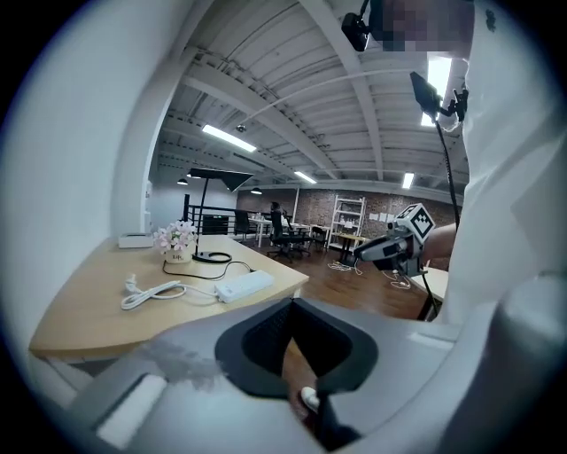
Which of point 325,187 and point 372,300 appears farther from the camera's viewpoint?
point 325,187

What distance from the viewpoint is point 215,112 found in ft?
6.821

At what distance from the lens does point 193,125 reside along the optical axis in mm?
2469

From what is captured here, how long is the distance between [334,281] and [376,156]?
280.2 cm

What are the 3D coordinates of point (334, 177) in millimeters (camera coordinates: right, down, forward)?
(1668, -1760, 4285)

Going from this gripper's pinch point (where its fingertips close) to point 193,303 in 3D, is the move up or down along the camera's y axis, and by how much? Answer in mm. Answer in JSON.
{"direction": "down", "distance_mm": 169}

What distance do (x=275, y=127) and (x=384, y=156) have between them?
8.903 ft

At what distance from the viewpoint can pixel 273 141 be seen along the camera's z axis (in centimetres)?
317.9

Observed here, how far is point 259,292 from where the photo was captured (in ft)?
1.501

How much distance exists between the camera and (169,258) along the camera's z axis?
0.502 m

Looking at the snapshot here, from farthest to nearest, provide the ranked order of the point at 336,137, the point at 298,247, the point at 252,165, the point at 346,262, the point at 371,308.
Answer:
the point at 252,165 > the point at 298,247 > the point at 346,262 > the point at 336,137 > the point at 371,308

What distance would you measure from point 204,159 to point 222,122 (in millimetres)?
2380

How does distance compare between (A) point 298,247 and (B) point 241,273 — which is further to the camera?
(A) point 298,247

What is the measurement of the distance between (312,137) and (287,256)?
9.377ft

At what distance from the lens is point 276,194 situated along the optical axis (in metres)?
5.691

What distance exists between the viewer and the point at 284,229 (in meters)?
3.345

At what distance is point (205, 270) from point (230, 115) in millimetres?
3190

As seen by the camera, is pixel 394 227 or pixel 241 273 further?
pixel 241 273

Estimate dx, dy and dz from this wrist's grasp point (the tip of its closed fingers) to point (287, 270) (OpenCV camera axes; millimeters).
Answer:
(1, 169, 580)

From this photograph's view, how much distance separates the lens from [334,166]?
156.99 inches

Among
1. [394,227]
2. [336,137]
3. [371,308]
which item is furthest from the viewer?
[336,137]

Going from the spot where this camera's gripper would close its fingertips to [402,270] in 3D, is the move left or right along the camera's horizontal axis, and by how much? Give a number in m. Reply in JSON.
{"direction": "right", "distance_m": 0.272}

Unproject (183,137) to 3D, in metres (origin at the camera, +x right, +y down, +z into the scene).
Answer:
(-3.178, -2.846, 3.097)

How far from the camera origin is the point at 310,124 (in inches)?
91.33

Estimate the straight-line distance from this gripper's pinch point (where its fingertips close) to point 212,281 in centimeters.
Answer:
48.8

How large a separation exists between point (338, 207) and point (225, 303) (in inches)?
186.83

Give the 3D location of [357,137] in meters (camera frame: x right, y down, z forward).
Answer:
(1.540, -1.963, 2.355)
